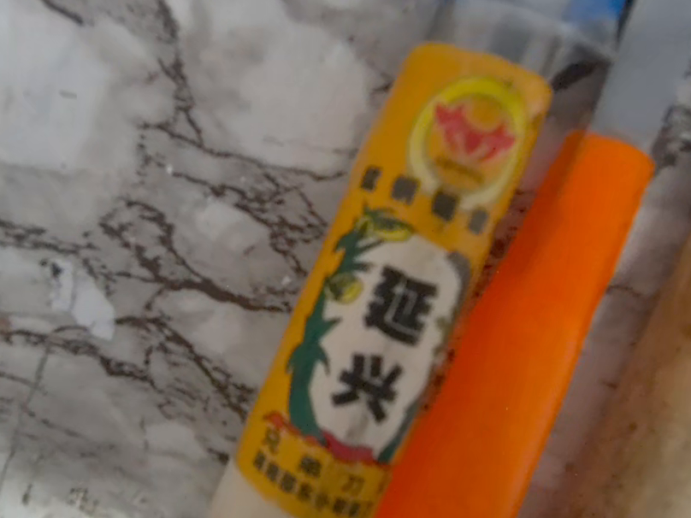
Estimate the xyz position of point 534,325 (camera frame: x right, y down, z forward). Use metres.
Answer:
(0.028, 0.010, 0.100)

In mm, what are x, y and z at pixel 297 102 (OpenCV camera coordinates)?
(-8, -23, 91)

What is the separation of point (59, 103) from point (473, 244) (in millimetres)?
63

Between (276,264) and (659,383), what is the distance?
65 millimetres

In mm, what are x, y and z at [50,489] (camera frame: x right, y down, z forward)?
(-51, 38, 92)

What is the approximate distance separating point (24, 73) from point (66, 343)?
4.1 cm

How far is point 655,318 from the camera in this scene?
114 millimetres

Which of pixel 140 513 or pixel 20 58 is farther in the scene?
pixel 140 513

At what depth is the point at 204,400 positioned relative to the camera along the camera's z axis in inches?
3.82

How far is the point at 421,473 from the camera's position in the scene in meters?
0.10

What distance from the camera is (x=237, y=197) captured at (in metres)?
0.09

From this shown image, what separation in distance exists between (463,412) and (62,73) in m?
0.08

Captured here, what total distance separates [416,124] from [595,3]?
35 millimetres

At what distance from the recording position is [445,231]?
82 millimetres

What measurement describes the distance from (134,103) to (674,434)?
0.323 feet

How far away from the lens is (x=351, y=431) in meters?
0.08

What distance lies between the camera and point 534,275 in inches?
3.94

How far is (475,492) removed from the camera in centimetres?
9.8

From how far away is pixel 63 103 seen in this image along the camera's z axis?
0.262 feet
